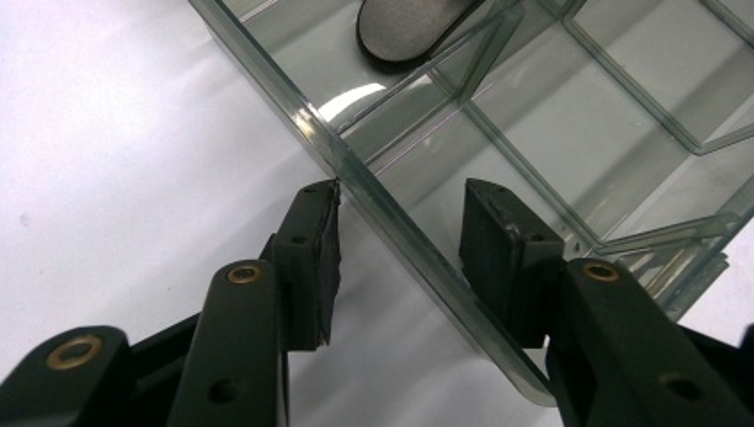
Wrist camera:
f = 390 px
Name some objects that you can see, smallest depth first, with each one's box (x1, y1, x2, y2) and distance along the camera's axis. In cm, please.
dark gray oval object: [357, 0, 484, 66], 11.6 cm
clear plastic organizer tray: [192, 0, 754, 404], 12.4 cm

